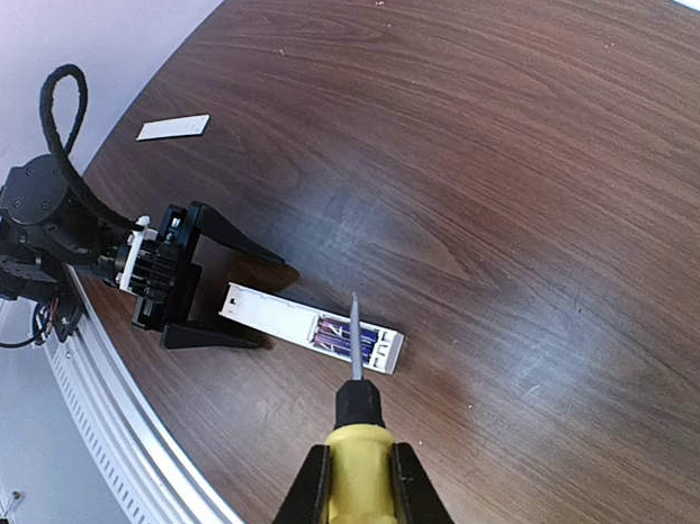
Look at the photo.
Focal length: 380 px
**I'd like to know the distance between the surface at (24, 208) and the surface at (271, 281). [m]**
0.210 m

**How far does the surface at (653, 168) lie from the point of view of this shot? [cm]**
23.2 cm

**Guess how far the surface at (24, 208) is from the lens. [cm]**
19.1 cm

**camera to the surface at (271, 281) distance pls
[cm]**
32.4 cm

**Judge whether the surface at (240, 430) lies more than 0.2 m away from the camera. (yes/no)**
yes

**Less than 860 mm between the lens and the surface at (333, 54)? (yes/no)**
yes

